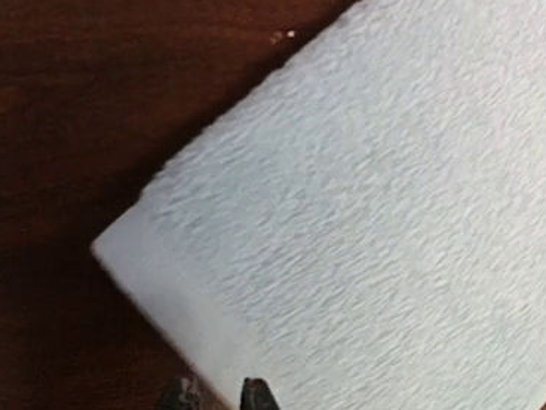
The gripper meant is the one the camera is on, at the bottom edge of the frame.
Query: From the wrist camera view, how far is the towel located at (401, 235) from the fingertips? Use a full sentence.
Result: The gap between the jaw tips and the towel located at (401, 235) is about 76mm.
